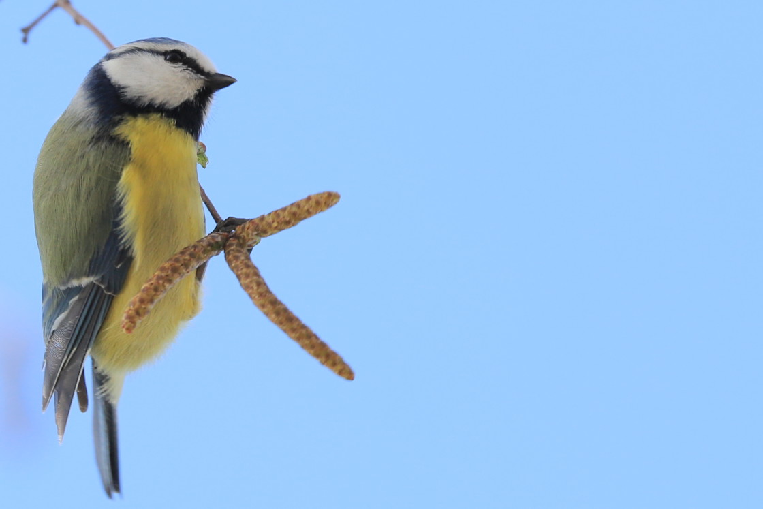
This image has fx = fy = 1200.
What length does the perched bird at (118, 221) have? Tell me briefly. Somewhere around 0.110 m.
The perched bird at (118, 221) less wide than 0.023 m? no
